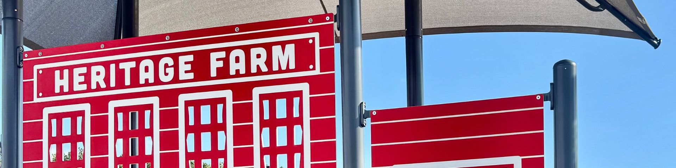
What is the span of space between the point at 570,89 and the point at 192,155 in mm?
1357

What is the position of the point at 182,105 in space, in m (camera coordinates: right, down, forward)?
(-0.59, 0.08, 2.56)

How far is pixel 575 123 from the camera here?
2.12 meters

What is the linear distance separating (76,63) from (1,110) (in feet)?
1.42

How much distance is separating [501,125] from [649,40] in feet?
10.8

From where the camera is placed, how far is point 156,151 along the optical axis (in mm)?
2576

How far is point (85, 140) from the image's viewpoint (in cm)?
267

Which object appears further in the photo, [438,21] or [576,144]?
[438,21]

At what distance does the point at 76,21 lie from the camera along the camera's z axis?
200 inches

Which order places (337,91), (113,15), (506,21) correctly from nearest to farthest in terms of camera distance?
1. (337,91)
2. (113,15)
3. (506,21)

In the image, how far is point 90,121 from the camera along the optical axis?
2.68 m

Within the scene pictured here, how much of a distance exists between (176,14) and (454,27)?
2.64m

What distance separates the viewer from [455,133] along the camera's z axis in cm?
224

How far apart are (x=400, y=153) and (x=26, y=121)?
5.22ft

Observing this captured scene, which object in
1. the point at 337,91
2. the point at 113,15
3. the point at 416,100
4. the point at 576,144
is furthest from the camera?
the point at 113,15

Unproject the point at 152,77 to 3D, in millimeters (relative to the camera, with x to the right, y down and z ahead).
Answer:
(-725, -25, 2623)

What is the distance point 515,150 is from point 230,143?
3.32 ft

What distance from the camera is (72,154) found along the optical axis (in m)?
2.68

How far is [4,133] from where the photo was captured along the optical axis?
280cm

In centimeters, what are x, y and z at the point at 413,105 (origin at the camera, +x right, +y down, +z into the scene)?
(50, 14, 444)

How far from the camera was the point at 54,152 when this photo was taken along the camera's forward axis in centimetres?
268

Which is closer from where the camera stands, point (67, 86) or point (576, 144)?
point (576, 144)
